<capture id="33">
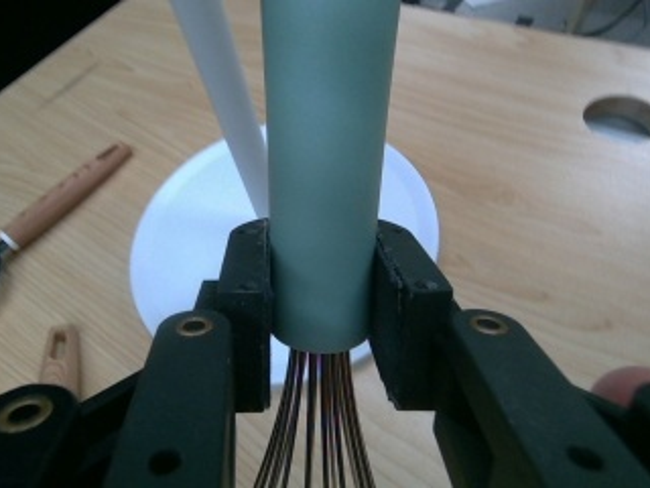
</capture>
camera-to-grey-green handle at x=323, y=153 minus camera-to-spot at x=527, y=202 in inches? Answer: -8.7in.
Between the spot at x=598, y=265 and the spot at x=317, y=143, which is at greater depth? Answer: The spot at x=598, y=265.
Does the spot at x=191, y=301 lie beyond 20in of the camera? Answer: No.
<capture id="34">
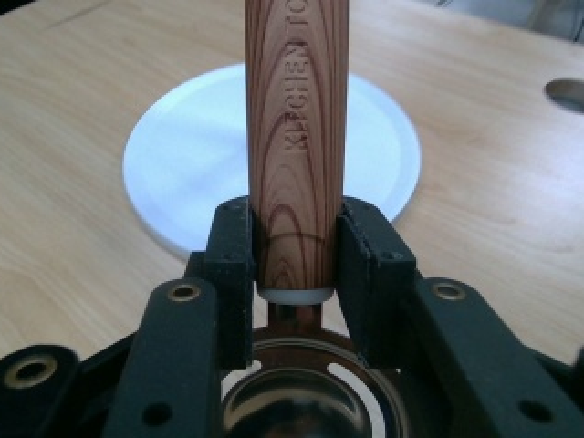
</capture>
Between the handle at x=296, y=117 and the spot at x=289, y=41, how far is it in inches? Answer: 0.7in.
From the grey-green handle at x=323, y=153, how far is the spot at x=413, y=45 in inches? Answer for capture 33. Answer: 14.7in.
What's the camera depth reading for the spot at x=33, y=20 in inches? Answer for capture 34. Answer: 16.6in.
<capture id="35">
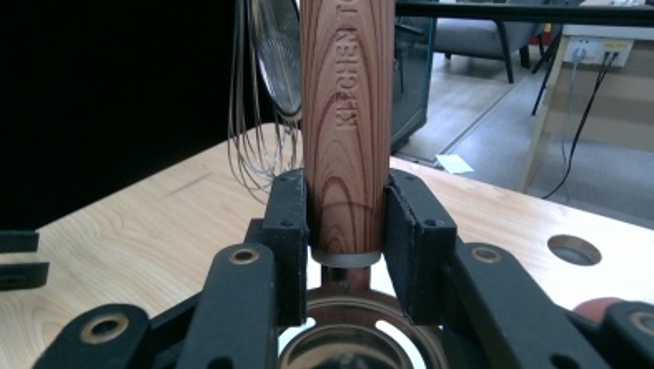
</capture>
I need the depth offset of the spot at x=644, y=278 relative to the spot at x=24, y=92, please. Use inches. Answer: -22.3in.
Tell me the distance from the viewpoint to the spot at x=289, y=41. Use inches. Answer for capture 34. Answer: 3.5in.
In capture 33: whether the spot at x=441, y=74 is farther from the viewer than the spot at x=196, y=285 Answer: Yes.
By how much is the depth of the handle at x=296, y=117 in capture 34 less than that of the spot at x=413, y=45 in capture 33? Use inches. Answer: 12.3in.
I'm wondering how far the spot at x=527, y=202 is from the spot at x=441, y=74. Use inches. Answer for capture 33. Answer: 5.7in.
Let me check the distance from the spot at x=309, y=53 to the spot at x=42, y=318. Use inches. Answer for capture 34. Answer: 8.2in.
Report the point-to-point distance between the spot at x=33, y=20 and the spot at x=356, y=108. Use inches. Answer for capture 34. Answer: 15.0in.
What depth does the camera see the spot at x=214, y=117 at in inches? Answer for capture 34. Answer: 11.9in.
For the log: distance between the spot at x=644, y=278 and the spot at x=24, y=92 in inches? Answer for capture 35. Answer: 49.9in.
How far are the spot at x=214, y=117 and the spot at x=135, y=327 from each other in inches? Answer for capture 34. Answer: 6.6in.
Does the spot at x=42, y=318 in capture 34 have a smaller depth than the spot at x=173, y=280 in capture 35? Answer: Yes.
